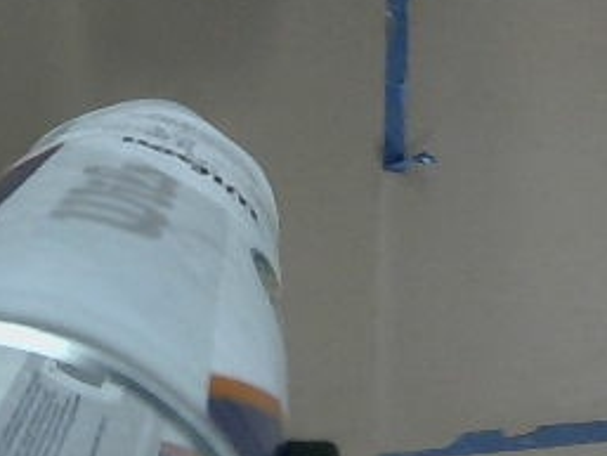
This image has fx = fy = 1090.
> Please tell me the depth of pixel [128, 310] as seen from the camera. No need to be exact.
6 in
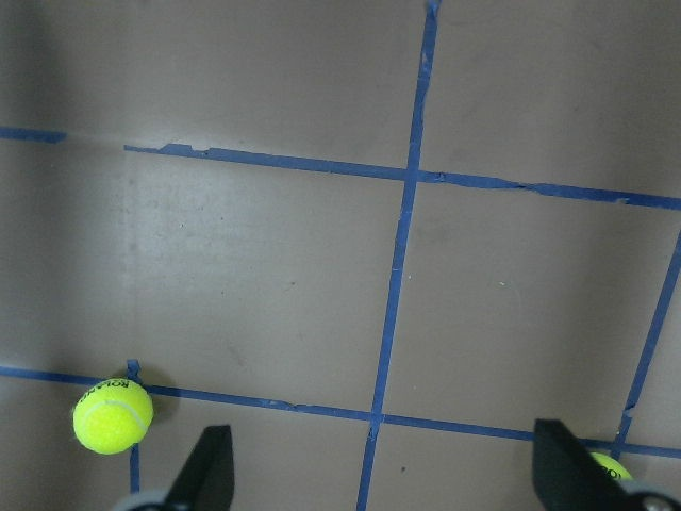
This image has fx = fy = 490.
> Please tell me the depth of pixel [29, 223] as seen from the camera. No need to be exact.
18 in
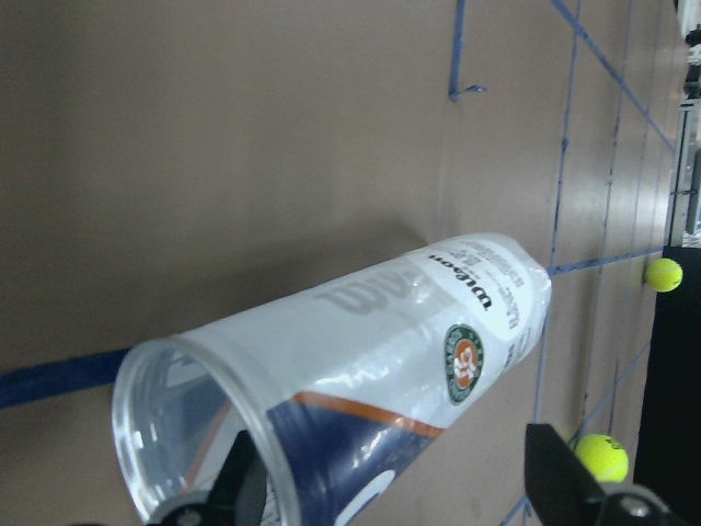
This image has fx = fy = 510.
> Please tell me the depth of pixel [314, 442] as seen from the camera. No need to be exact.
5 in
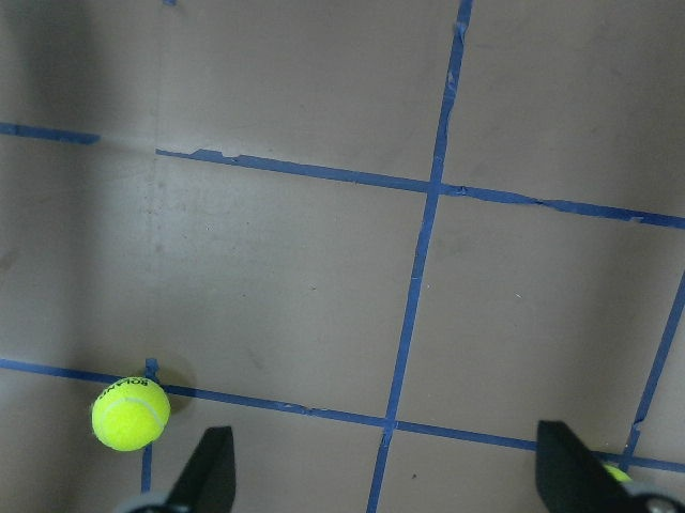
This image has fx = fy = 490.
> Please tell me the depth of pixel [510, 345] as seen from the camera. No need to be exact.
18 in
